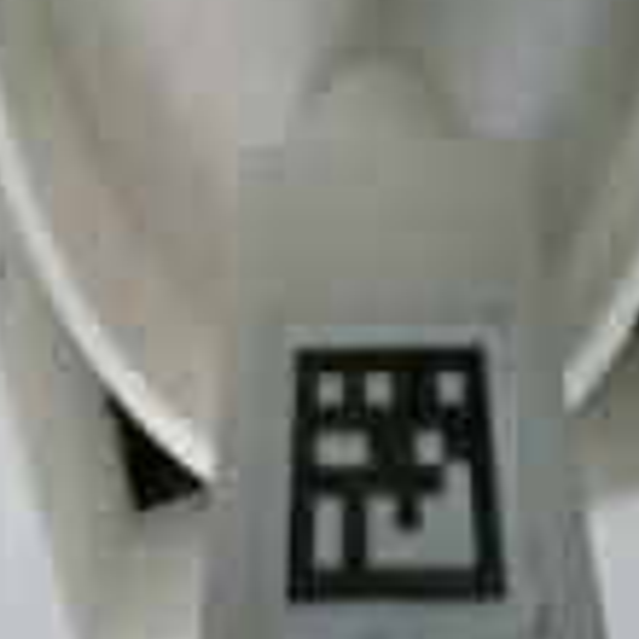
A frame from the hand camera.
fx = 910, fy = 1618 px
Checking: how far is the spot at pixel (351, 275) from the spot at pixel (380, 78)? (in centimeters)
About 4.1 cm.
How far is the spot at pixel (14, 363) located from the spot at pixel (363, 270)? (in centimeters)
Just about 6.2 cm.
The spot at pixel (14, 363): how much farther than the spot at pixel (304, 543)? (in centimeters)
The spot at pixel (14, 363) is 6.0 cm farther back.
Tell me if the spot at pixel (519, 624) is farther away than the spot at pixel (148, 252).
no
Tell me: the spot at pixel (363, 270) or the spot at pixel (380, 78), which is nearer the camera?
Closer: the spot at pixel (363, 270)
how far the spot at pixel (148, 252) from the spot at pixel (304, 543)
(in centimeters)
Best guess: 7.6 cm.
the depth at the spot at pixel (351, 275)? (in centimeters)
10.5 cm or so.
